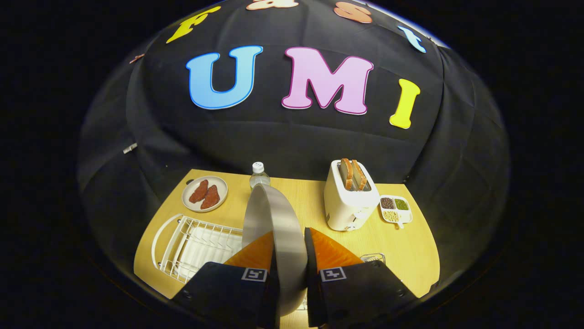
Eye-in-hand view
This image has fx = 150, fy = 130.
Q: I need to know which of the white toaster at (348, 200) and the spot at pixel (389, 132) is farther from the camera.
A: The spot at pixel (389, 132).
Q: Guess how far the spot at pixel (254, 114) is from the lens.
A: 52.5 centimeters.
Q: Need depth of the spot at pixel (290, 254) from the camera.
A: 8.8 centimeters.
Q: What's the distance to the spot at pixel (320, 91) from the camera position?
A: 47.9 centimeters.
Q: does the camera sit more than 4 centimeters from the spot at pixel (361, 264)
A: Yep.
